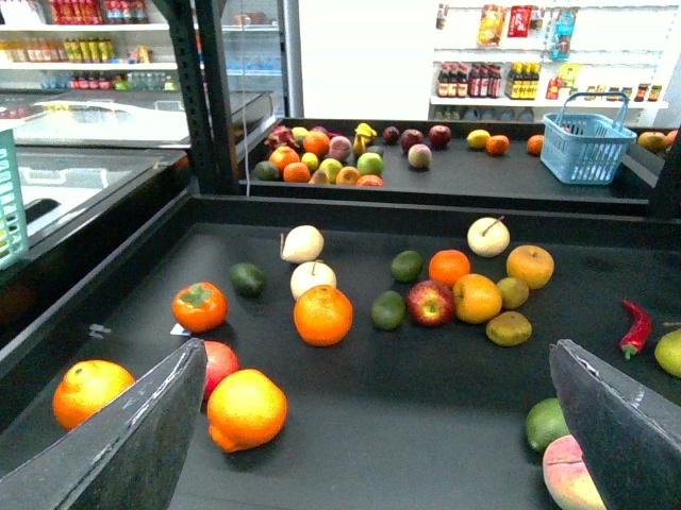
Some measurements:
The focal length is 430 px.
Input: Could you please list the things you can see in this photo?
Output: I can see oranges and other round fruits, a red chili pepper, a light blue basket, bottles on shelves, dark display counters and two gripper fingers.
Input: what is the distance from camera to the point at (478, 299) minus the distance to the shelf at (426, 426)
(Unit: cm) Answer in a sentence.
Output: Along the optical axis, the point at (478, 299) is offset behind the shelf at (426, 426) by 15.2 centimetres.
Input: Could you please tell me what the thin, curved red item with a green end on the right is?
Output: It is a red chili pepper.
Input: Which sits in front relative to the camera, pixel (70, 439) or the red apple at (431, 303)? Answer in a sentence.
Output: Of pixel (70, 439) and the red apple at (431, 303), the lower depth value goes to pixel (70, 439).
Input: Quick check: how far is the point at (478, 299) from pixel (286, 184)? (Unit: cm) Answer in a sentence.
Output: The 3D distance between the point at (478, 299) and pixel (286, 184) comes to 68.8 centimetres.
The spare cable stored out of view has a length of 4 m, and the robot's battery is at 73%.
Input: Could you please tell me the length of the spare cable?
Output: 4 m
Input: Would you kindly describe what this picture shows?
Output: The picture shows a gripper's view of a grocery-like setting, with assorted fruit scattered over a dark counter and stocked shelves in the background.
